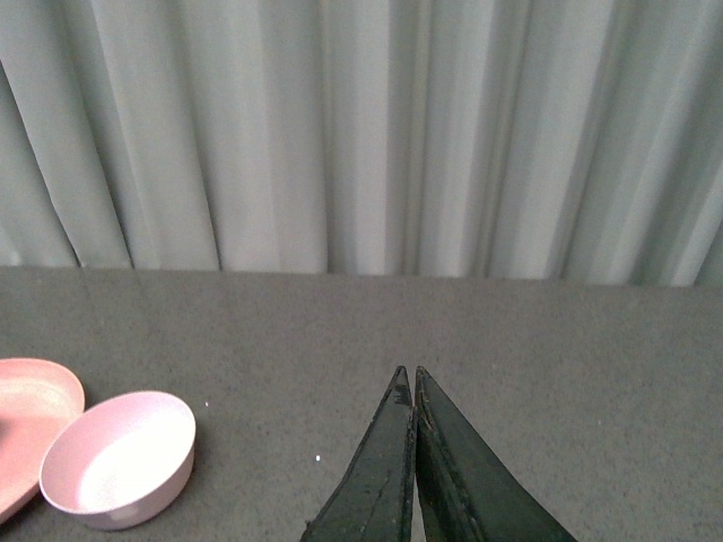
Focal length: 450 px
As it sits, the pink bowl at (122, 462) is 46 millimeters tall.
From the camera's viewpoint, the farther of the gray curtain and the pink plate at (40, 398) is the gray curtain.
